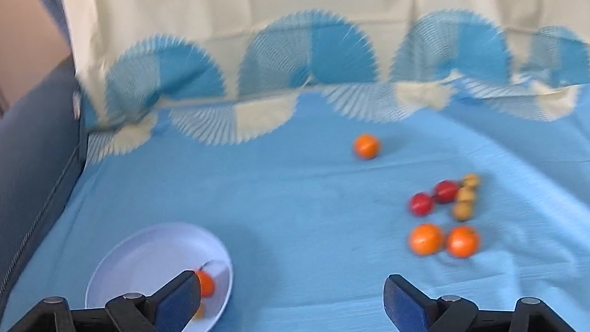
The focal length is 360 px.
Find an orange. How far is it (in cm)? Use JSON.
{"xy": [426, 239], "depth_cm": 39.1}
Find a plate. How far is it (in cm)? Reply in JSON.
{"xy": [156, 254], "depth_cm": 44.7}
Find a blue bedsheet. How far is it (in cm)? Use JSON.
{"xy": [579, 219], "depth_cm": 35.9}
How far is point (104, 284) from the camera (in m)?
0.410
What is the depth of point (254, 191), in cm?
52.1
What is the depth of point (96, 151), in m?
0.660
